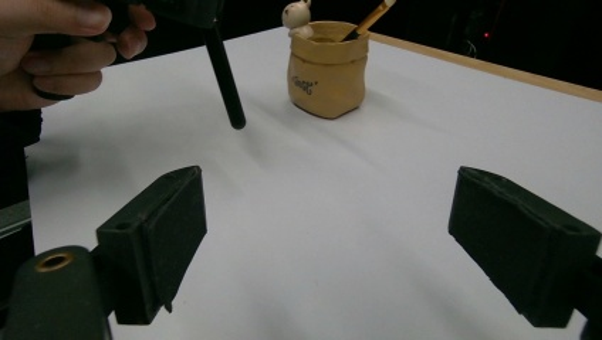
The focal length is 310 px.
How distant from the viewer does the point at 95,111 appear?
346mm

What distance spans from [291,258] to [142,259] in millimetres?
128

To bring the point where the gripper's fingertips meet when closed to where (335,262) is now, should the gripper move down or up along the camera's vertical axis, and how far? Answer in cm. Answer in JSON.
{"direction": "down", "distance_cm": 4.9}

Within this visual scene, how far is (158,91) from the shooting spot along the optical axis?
0.384m

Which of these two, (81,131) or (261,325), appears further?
(81,131)

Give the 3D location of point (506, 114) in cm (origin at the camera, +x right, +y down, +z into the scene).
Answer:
(21.0, -5.7, 31.3)

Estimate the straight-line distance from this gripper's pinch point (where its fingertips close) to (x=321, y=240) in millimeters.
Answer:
93

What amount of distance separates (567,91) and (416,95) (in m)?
0.206

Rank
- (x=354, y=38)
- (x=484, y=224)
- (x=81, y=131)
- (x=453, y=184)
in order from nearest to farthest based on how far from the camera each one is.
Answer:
(x=484, y=224), (x=453, y=184), (x=354, y=38), (x=81, y=131)

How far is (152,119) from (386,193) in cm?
25.3

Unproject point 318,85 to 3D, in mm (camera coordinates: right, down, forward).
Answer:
(18, -81, 296)

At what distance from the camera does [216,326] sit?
0.157 meters

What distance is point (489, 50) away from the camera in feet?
5.637

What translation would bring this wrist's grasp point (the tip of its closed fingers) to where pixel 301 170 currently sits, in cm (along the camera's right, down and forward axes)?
(-0.8, -0.6, 14.0)

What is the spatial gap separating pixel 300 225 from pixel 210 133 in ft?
0.487

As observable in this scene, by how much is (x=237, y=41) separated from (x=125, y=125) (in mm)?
287

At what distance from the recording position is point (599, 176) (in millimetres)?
234

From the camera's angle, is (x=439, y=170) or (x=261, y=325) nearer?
(x=261, y=325)

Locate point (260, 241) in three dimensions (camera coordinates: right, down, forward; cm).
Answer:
(-2.6, 4.6, 19.8)

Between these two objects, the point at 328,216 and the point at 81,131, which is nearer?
the point at 328,216

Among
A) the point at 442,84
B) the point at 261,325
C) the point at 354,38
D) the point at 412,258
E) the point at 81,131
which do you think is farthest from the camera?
the point at 442,84

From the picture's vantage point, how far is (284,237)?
7.88 inches

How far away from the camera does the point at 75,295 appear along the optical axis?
53 millimetres

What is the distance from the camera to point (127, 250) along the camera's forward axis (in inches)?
2.54

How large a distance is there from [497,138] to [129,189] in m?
0.319

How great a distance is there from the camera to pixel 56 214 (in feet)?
0.732

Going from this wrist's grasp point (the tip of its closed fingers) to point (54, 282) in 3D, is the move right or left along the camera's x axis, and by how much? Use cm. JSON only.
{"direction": "left", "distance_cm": 5.4}
